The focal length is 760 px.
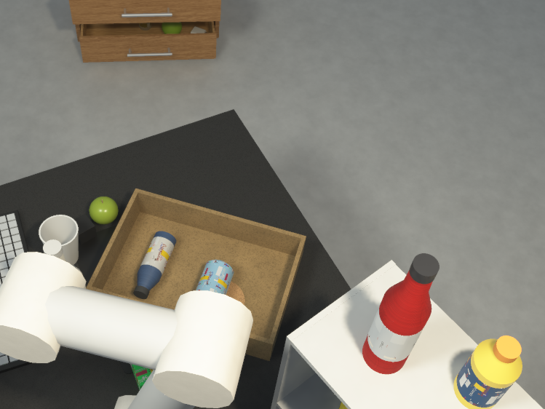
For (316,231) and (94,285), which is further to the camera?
(316,231)

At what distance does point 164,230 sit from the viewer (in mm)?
1655

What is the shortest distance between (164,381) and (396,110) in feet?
6.619

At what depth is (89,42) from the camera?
8.816 ft

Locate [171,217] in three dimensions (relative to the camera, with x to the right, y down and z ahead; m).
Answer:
(-0.222, 0.030, 1.662)

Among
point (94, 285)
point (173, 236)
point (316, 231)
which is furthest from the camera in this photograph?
point (316, 231)

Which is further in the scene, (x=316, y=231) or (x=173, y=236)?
(x=316, y=231)

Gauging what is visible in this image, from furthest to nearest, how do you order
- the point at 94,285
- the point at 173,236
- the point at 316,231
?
the point at 316,231, the point at 173,236, the point at 94,285

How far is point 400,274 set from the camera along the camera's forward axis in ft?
3.627

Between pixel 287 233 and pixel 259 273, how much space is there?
106mm

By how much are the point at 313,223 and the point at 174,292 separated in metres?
0.947

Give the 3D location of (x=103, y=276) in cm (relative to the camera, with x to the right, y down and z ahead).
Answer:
(-34.3, 14.6, 153.9)

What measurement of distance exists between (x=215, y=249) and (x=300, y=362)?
54.8cm

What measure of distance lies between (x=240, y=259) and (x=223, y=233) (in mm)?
72

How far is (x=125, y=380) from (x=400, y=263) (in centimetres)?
116.5

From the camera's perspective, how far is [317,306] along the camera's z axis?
1.579 metres

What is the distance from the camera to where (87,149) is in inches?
100.25

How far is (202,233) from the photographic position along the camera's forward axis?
1659 mm

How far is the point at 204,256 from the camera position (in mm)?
1624

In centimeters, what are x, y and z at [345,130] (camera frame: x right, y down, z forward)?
(26.1, -26.2, 269.4)

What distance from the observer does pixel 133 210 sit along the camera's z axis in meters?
1.624

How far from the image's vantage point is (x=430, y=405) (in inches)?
38.99
